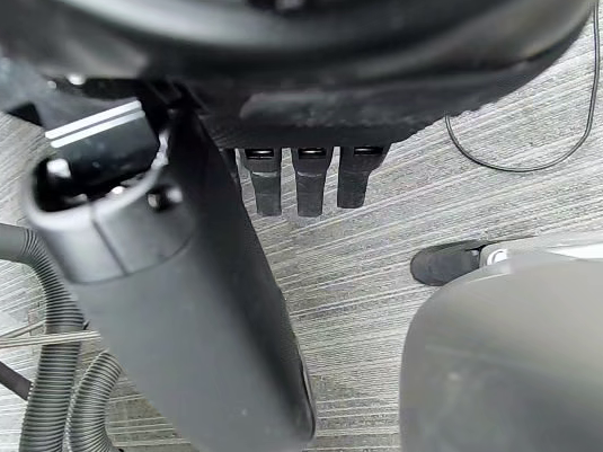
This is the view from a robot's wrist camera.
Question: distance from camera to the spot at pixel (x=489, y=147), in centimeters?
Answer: Approximately 55.3 cm.

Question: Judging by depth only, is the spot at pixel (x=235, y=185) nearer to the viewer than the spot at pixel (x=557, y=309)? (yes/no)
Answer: Yes.

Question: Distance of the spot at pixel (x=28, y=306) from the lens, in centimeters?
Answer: Approximately 94.0 cm.

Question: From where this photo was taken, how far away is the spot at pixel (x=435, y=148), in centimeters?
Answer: Approximately 58.3 cm.

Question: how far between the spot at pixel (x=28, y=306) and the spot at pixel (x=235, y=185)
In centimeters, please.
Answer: Approximately 119.2 cm.

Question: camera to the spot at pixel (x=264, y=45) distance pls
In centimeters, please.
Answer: Approximately 4.4 cm.

